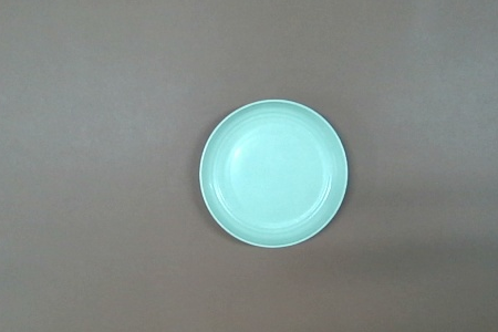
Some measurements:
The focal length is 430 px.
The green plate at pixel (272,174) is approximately 20.1 centimetres in width.
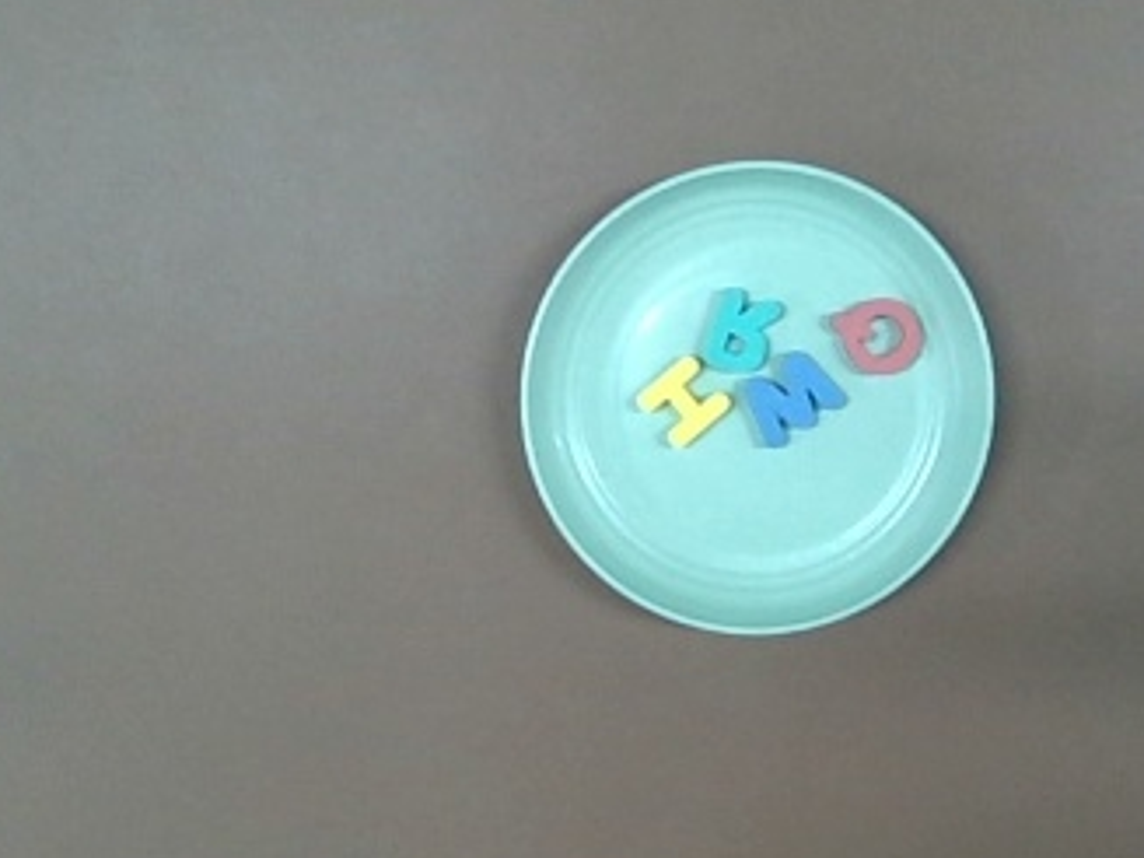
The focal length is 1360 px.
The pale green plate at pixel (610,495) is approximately 20.0 centimetres in width.
